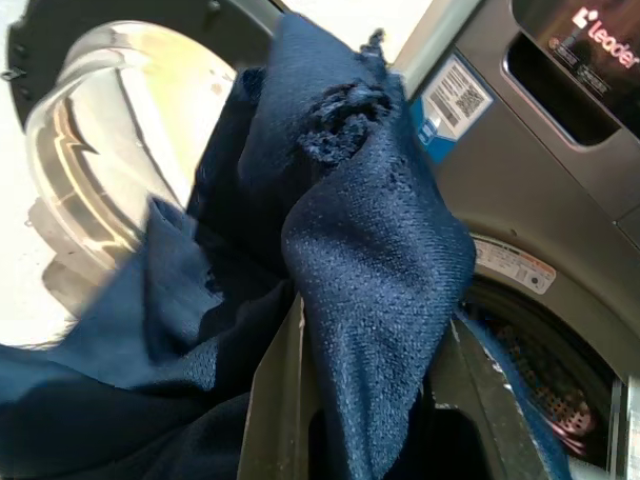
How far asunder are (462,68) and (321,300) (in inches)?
12.20

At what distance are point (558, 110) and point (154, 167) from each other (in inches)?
13.92

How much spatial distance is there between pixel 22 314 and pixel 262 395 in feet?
2.543

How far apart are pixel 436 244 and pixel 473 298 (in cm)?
30.5

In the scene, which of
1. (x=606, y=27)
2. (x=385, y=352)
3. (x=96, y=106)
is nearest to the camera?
(x=385, y=352)

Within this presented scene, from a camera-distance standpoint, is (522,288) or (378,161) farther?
(522,288)

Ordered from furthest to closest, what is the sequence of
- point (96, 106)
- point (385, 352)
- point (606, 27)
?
point (96, 106) → point (606, 27) → point (385, 352)

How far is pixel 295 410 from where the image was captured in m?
0.070

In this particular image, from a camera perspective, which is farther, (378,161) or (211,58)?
(211,58)

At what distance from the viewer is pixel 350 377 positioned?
7.5 cm

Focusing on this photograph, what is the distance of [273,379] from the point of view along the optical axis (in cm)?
7.8

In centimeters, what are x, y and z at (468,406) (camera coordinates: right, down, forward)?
(2.5, 2.8, 7.0)

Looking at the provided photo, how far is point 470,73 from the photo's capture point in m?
0.324

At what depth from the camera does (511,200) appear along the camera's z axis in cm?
31.4

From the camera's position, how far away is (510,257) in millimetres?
323

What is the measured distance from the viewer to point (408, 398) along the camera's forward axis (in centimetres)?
7.6

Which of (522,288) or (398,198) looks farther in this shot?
(522,288)

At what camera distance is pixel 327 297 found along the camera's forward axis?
0.262 ft

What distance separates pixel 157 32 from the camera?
33.4cm

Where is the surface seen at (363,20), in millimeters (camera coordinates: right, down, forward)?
(37, -185, 345)

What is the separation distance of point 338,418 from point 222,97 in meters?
0.322

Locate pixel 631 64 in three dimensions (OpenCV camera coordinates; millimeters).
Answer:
(183, -103, 242)

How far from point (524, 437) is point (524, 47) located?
0.301 metres
